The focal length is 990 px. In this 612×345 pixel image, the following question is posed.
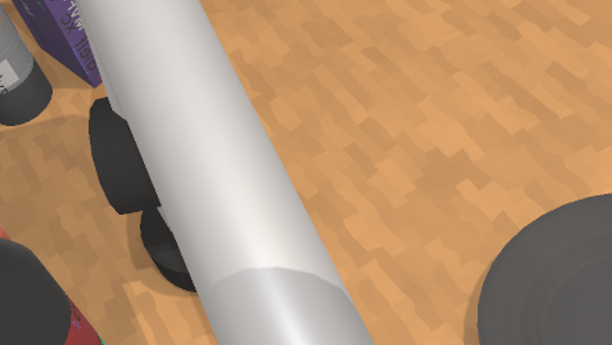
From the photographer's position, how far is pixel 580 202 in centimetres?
66.9

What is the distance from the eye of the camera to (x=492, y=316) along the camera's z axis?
63.4 cm

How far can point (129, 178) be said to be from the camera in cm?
62.6

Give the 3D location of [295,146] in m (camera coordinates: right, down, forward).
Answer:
(-0.008, -0.021, 0.781)

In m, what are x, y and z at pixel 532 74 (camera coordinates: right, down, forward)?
(0.170, -0.074, 0.771)

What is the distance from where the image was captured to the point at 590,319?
63.2 cm

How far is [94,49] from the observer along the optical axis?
0.61 meters

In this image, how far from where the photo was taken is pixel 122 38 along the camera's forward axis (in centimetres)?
51.0

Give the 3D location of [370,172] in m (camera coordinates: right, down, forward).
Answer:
(0.048, 0.000, 0.748)

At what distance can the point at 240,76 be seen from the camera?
0.84 metres

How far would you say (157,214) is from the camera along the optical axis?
72.4cm

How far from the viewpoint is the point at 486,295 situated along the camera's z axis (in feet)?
2.11
